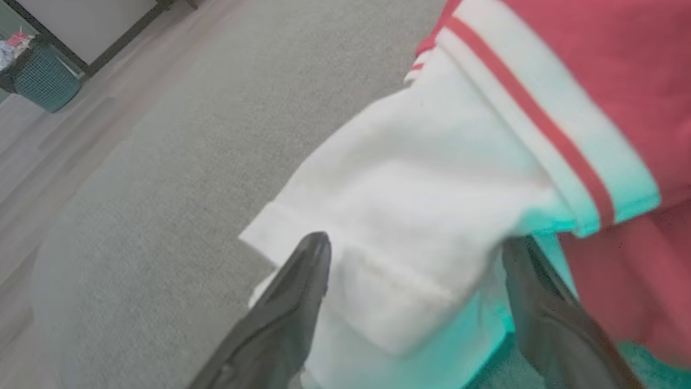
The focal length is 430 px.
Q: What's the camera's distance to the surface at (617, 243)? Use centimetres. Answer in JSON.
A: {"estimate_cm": 9.2}
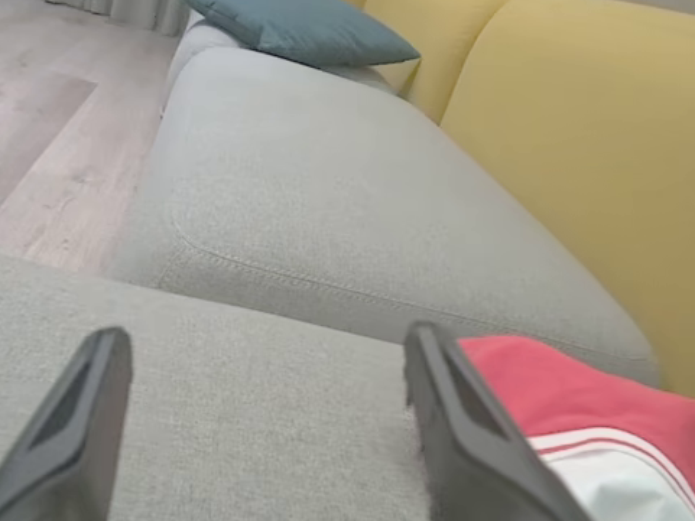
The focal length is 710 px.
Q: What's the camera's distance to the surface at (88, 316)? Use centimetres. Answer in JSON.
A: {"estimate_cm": 39.4}
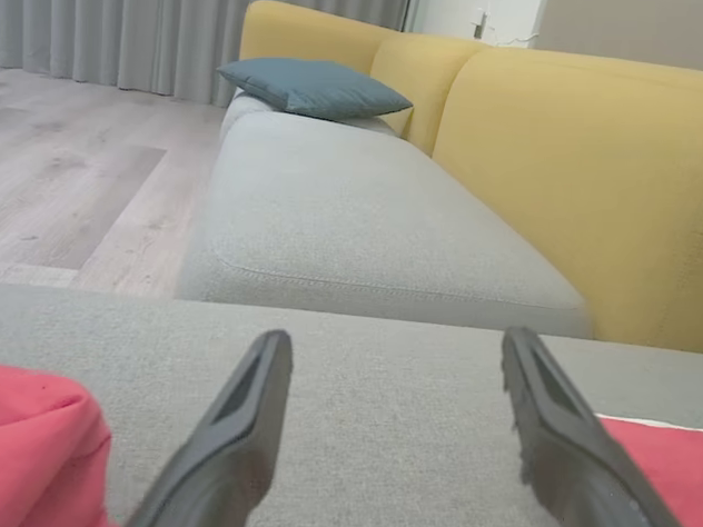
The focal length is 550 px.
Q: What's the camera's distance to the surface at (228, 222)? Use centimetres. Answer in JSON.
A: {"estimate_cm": 73.2}
